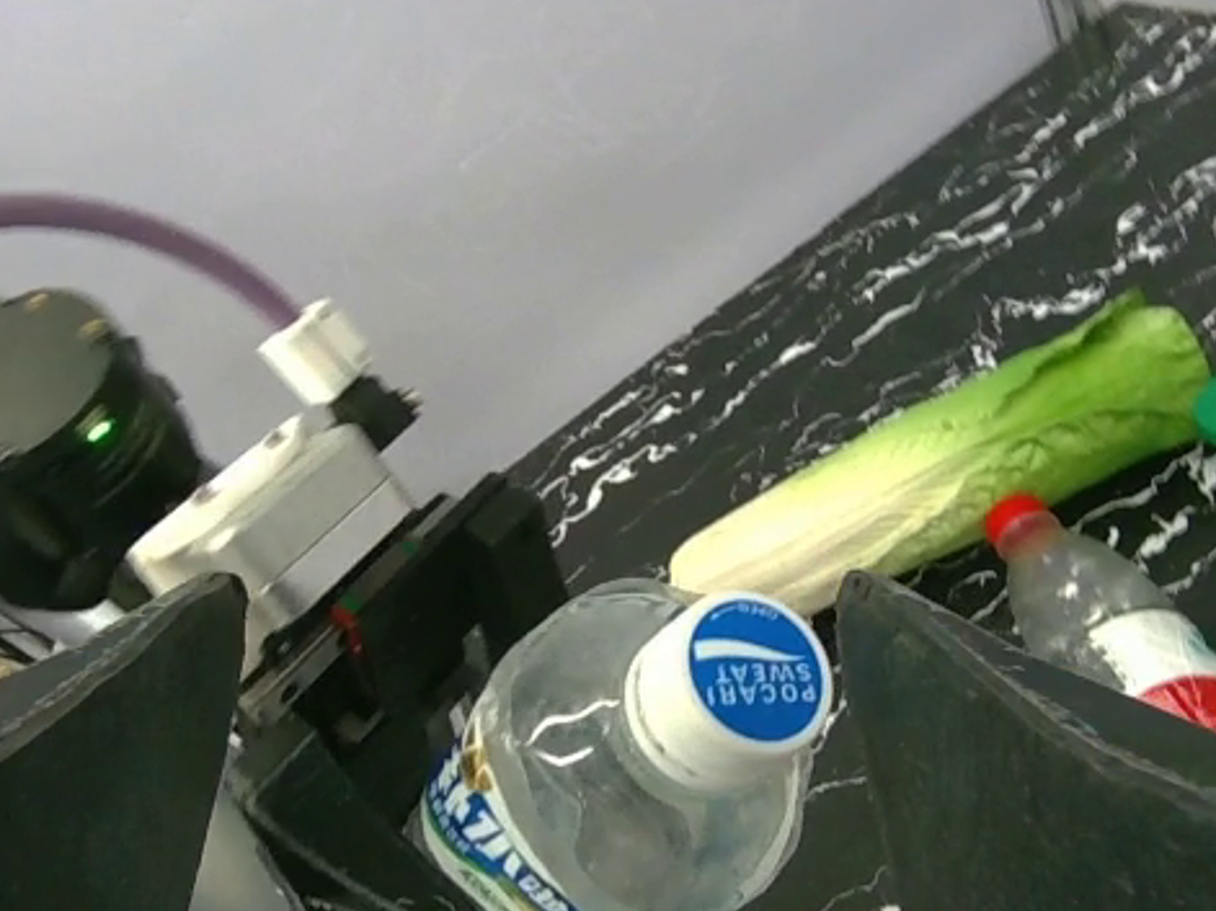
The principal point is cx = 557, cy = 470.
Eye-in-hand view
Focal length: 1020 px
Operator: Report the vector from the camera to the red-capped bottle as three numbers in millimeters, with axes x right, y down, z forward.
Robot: 230, 61, 432
